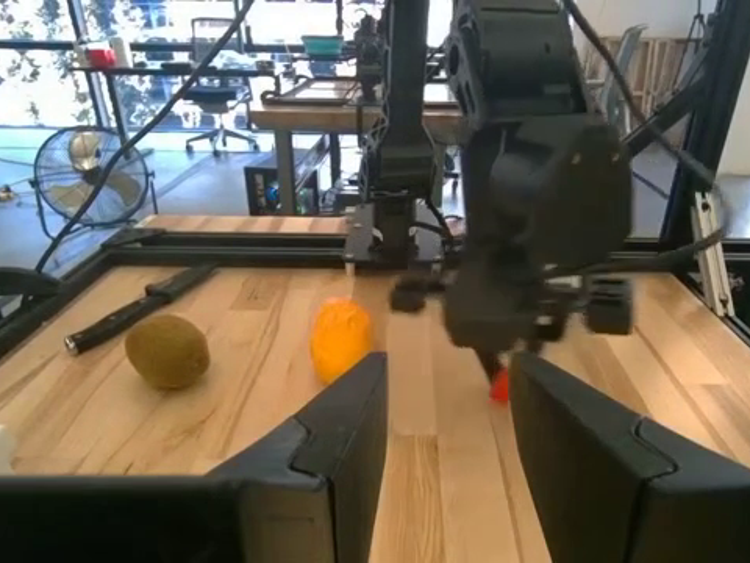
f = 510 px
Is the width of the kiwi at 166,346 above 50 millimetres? Yes.
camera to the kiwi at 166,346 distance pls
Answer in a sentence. The scene depth at the kiwi at 166,346 is 413 millimetres.
